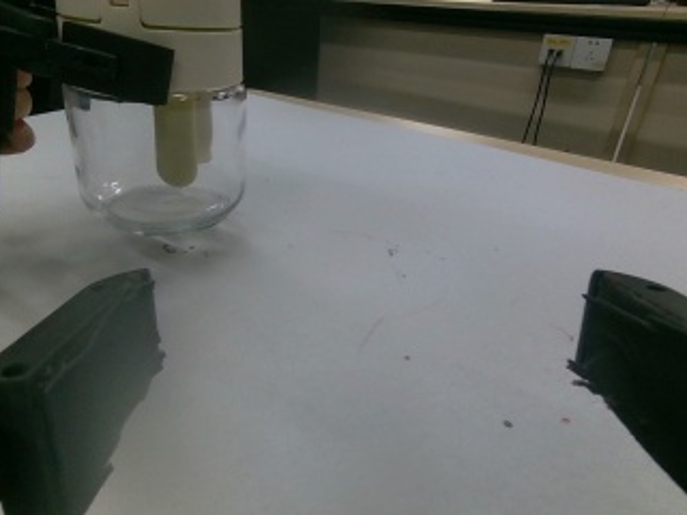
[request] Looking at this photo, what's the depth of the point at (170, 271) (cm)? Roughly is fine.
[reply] Looks like 25 cm.
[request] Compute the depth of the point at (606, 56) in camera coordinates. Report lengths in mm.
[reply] Around 1255 mm.
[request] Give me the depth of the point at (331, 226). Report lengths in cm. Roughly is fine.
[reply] Roughly 30 cm from the viewpoint.
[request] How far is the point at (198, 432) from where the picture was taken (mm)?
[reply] The point at (198, 432) sits about 164 mm away.
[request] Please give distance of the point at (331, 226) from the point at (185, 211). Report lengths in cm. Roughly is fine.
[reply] They're about 10 cm apart.
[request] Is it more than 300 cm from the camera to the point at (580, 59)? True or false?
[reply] false
